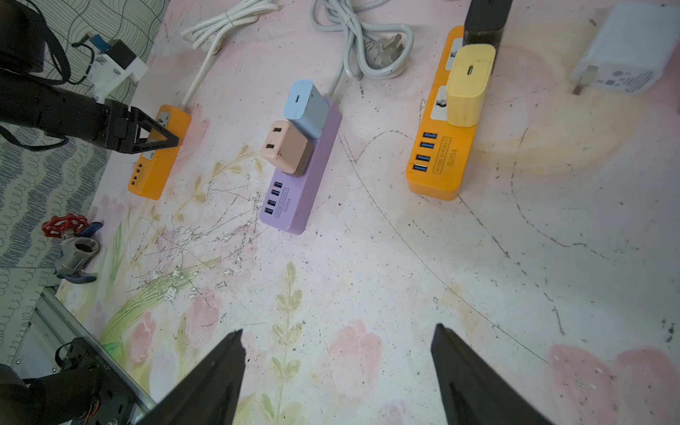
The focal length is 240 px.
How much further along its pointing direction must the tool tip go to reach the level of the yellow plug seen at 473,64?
14.8 centimetres ahead.

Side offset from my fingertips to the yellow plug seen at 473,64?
It comes to 10.3 centimetres right.

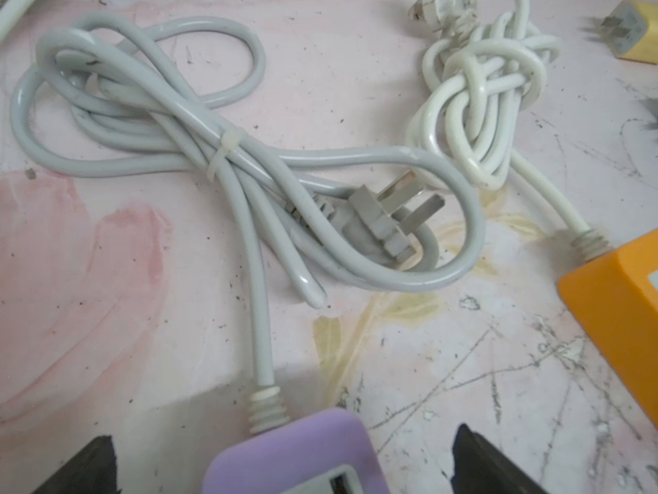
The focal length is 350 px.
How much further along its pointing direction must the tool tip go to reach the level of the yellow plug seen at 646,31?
24.3 centimetres ahead.

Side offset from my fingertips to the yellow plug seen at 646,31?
It comes to 27.0 centimetres right.

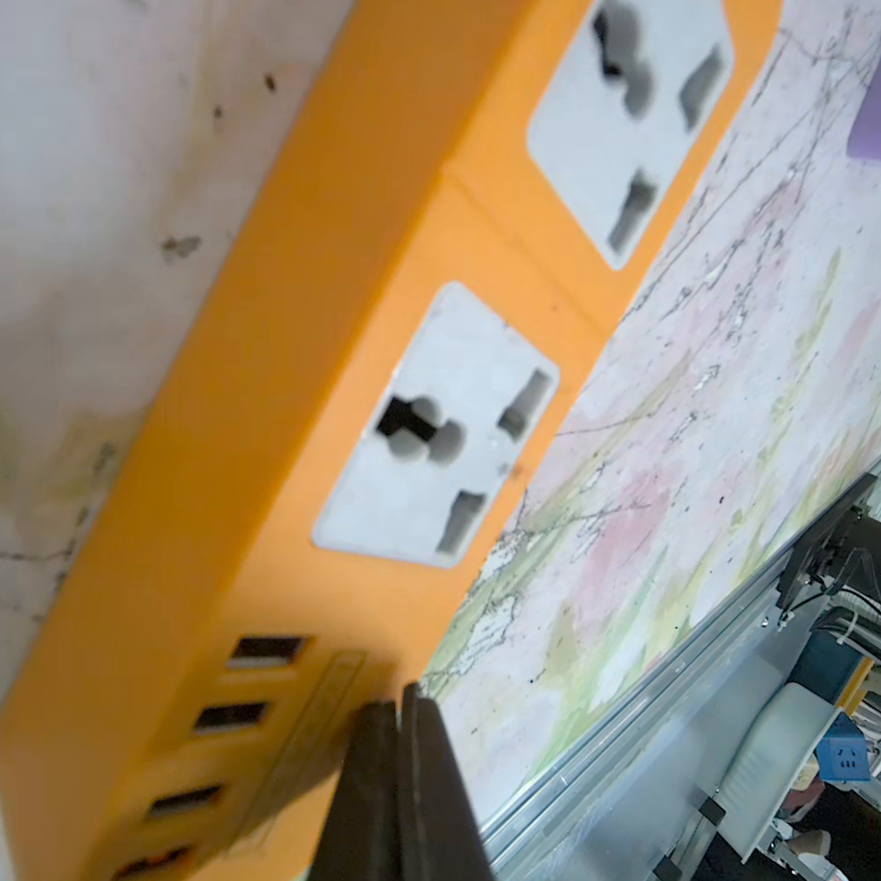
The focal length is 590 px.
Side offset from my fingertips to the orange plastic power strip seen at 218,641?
It comes to 2.0 centimetres left.

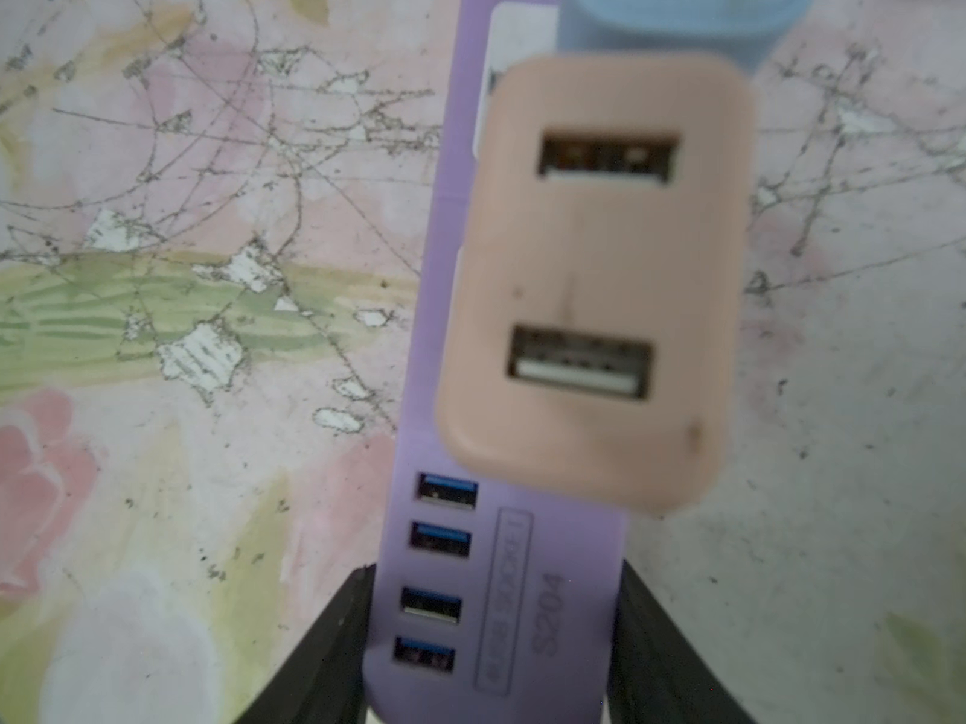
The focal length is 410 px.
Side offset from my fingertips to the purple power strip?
It comes to 0.6 centimetres right.

